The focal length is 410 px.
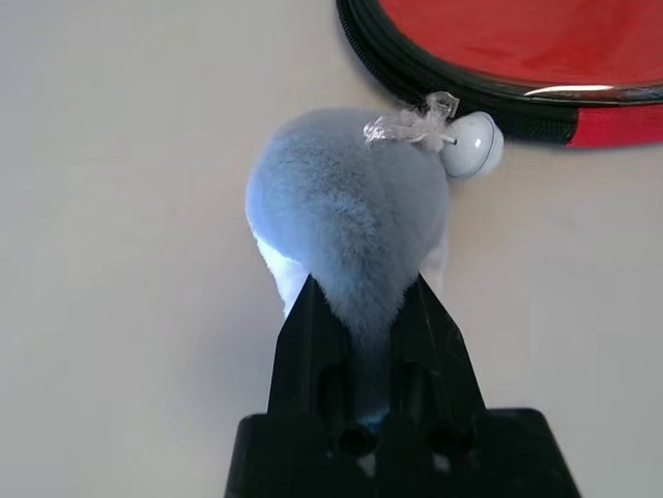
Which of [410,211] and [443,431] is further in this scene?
[410,211]

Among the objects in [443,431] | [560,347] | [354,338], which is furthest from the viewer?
[560,347]

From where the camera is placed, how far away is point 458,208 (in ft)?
0.512

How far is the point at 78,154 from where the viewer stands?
0.636 feet

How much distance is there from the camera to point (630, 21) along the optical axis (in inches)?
6.34

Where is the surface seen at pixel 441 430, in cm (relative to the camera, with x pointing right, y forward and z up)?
(1.7, 6.3, -2.8)

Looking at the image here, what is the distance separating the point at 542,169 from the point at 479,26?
0.230 ft

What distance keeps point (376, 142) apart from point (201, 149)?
0.101 metres

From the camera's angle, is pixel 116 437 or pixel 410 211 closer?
pixel 410 211

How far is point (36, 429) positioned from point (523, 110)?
0.225 metres

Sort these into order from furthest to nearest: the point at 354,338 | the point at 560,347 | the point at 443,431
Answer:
1. the point at 560,347
2. the point at 354,338
3. the point at 443,431

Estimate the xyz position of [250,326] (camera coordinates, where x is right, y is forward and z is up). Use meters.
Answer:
(-0.031, 0.156, -0.029)

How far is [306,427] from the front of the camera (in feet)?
0.208

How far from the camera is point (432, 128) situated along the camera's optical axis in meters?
0.122

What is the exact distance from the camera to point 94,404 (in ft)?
0.512

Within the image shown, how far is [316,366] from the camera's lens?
0.079 m

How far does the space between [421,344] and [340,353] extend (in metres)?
0.017

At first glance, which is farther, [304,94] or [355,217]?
[304,94]

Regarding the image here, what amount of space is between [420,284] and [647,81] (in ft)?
0.418

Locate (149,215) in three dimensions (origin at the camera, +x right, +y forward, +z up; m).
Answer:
(-0.079, 0.178, 0.016)

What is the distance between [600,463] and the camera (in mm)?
124

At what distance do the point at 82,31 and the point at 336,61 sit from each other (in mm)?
143

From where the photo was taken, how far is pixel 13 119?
8.11 inches
